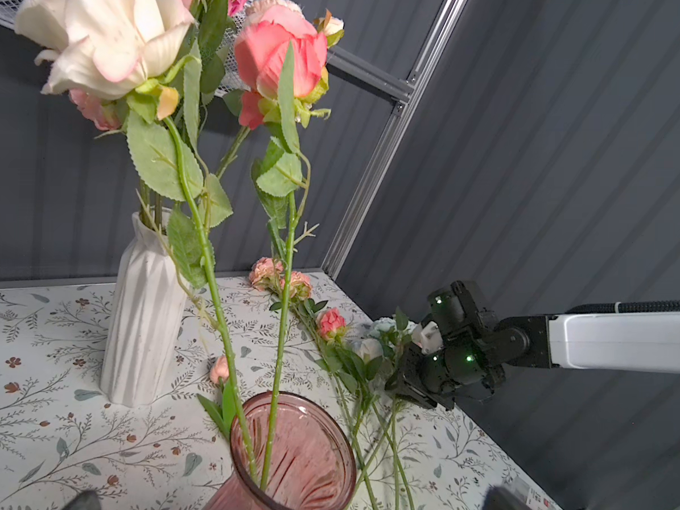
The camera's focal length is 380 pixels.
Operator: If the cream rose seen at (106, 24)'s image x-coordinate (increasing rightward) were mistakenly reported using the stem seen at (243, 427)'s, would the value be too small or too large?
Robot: Too large.
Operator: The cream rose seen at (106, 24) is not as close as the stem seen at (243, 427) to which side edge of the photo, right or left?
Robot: Right.
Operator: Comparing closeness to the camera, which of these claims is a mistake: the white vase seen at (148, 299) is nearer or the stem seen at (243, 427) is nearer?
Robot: The white vase is nearer.
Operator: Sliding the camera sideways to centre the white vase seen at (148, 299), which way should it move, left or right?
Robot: Left.
